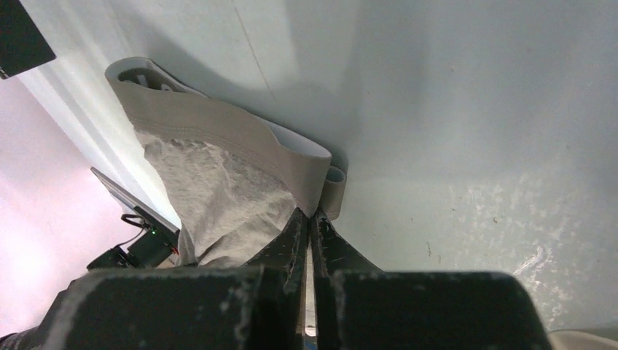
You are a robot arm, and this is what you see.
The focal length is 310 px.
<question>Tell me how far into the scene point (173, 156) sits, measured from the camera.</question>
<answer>20.2 cm</answer>
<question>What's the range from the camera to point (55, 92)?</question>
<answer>43.1 cm</answer>
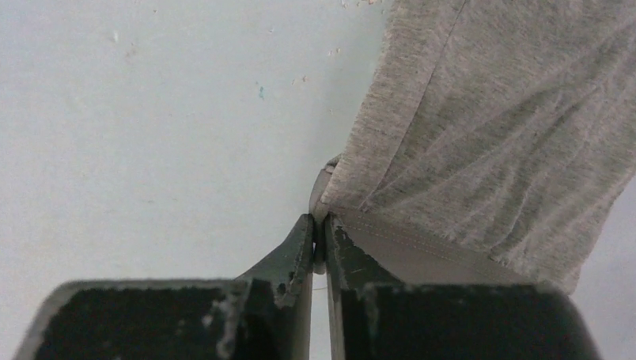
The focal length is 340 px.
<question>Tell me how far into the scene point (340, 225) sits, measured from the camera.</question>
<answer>12.7 cm</answer>
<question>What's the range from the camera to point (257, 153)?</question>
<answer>13.9 cm</answer>
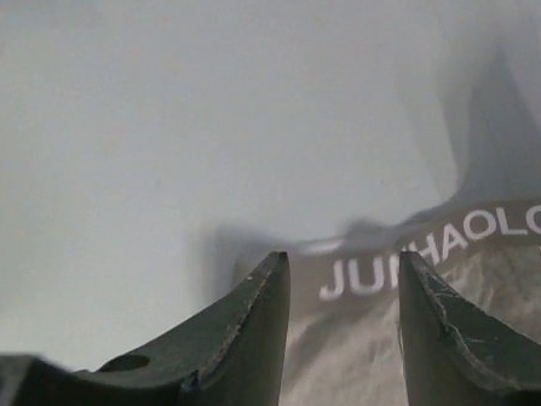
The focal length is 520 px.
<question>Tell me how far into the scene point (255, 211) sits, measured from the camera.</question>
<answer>24.6 cm</answer>
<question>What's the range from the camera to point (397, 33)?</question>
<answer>26.4 cm</answer>
